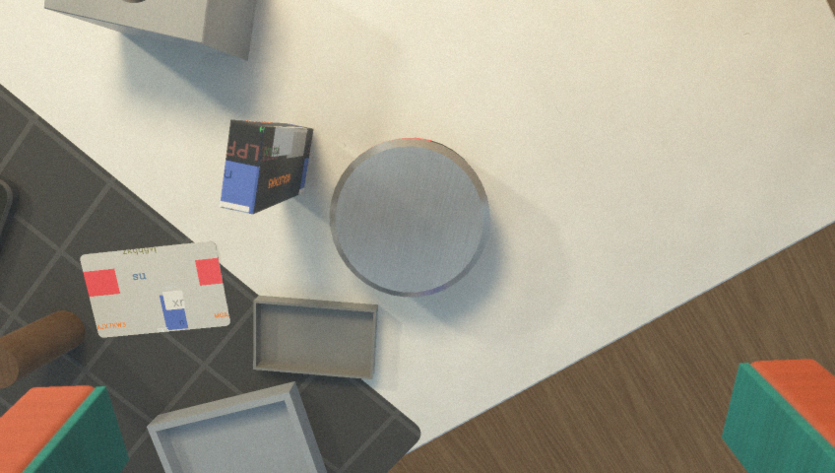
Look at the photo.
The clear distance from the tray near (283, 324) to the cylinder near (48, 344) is 11.1cm.
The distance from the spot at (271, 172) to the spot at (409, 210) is 7.2cm.
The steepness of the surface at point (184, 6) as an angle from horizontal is 0°.
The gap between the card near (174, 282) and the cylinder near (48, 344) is 0.9cm.
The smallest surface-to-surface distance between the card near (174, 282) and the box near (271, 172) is 5.3cm.
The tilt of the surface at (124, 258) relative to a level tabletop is 0°.
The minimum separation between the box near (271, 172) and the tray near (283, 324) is 6.5cm.
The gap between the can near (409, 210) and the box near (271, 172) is 2.2cm.
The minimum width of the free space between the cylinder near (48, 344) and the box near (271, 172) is 15.6cm.
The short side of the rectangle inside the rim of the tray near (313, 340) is 4.1cm.
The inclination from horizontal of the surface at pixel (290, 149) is 90°.
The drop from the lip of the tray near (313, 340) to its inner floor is 0.8cm.
